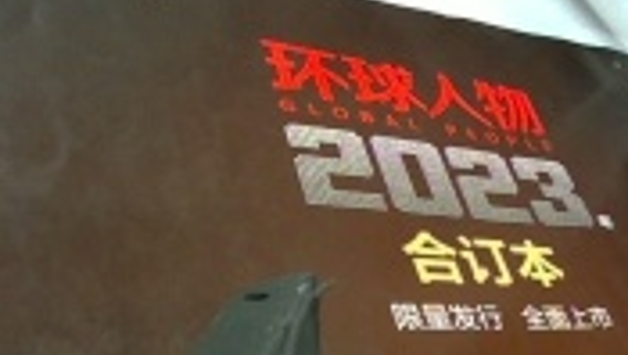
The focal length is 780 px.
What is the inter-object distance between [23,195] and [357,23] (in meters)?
0.105

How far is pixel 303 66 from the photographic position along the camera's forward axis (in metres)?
0.190

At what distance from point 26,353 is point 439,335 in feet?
0.231

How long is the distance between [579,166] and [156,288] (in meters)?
0.125

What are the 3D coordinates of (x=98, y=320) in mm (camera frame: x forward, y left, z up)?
(124, 32, -22)

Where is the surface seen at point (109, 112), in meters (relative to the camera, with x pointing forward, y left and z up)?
(0.156, 0.037, 0.011)

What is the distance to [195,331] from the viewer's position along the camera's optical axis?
5.04 inches

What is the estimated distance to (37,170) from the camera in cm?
14.0

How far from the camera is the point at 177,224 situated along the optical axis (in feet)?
0.468

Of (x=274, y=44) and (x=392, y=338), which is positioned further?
(x=274, y=44)

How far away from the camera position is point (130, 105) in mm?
159

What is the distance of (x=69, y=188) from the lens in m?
0.140

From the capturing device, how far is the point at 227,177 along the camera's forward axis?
0.508ft

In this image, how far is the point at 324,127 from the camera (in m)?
0.176

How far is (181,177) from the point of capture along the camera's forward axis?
151 millimetres

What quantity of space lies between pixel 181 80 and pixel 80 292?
0.057 m

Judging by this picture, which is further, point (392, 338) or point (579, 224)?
point (579, 224)

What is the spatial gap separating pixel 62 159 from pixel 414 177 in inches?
2.86

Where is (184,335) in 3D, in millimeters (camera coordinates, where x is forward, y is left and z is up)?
(127, 20, -25)

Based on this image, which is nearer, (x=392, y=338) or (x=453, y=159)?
(x=392, y=338)

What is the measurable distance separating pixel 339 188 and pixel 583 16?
0.525 feet
